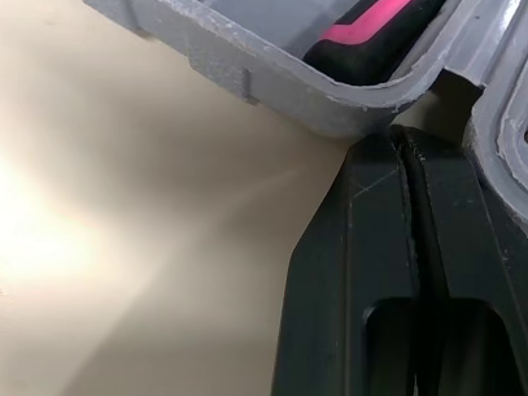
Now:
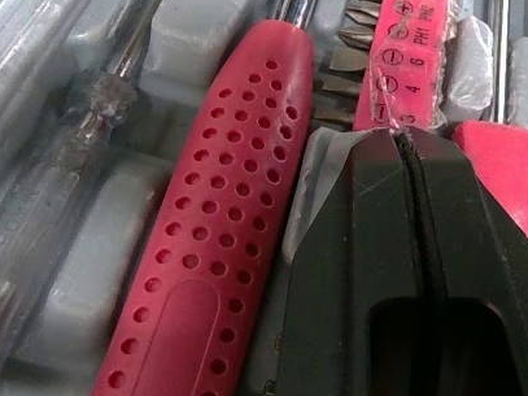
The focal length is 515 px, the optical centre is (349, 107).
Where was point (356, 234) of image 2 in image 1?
on the gripper
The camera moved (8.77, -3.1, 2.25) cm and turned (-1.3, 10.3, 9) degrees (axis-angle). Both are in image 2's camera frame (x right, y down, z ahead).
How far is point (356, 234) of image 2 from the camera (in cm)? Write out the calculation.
In image 1: it moves with the camera, so can't triangulate
Depth ≈ 6.4 cm
